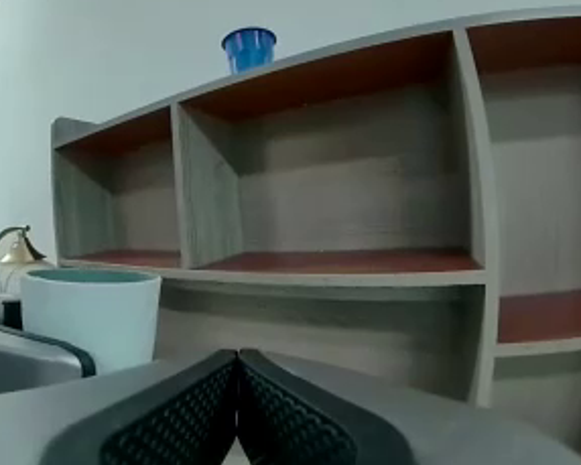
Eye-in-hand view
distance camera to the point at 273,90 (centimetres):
34.0
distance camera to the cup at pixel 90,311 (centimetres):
13.0
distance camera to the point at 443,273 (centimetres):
25.3
